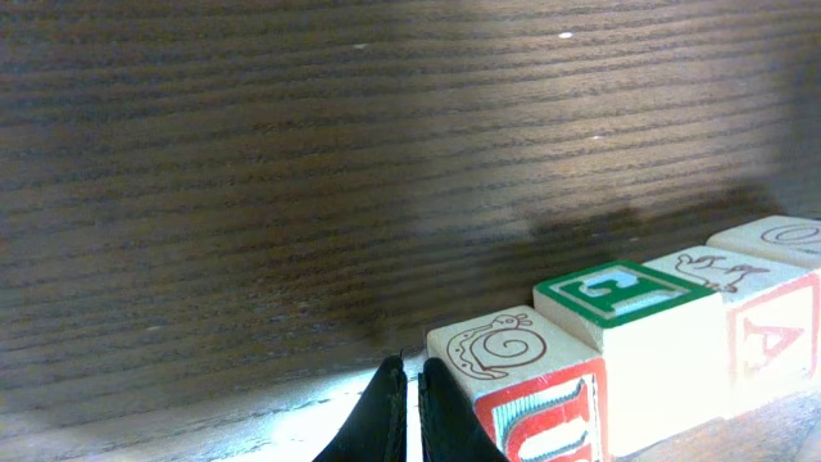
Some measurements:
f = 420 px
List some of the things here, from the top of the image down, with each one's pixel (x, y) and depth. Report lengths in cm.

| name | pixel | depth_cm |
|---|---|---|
| white alphabet block | [795, 241] | 11.3 |
| white alphabet block | [771, 308] | 9.8 |
| white alphabet block | [661, 339] | 8.8 |
| white alphabet block | [536, 390] | 8.2 |

